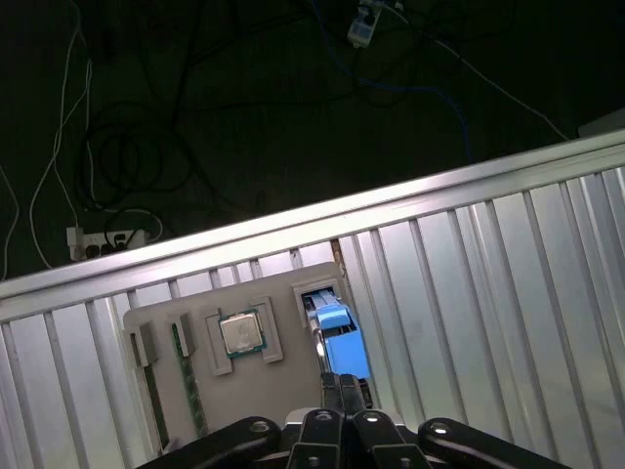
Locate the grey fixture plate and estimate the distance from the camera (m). column 255, row 392, 0.36 metres
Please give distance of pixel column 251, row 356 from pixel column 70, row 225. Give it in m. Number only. 1.08
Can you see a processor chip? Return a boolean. true
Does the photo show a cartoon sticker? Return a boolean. false
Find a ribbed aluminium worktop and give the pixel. column 469, row 275
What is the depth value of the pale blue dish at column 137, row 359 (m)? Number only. not in view
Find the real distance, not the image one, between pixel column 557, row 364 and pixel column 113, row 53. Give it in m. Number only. 1.38
